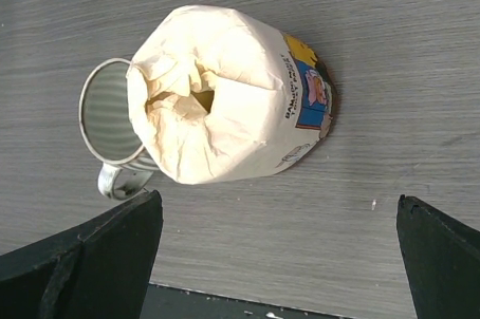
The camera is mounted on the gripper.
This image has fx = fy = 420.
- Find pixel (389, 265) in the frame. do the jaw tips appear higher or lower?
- Higher.
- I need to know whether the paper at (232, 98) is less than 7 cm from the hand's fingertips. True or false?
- False.
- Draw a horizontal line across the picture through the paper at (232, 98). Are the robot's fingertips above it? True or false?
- False.
